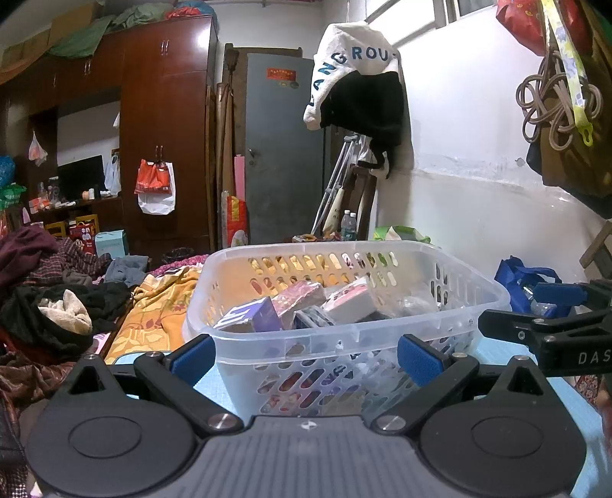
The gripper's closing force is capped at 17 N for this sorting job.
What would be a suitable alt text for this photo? A gripper faces a translucent plastic basket of small packages in a cluttered room with piled clothes and a tall wooden wardrobe.
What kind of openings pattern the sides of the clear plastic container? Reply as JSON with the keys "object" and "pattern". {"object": "clear plastic basket", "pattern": "rows of slanted oval holes"}
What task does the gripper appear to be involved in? It seems to be picking up or placing small packaged items at a plastic basket.
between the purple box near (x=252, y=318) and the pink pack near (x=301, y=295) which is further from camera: The pink pack.
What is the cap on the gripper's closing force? 17 N
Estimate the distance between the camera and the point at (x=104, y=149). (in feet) 7.0 feet.
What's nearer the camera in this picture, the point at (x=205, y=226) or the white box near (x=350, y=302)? The white box near (x=350, y=302).
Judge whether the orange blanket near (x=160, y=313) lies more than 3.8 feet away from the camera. No.
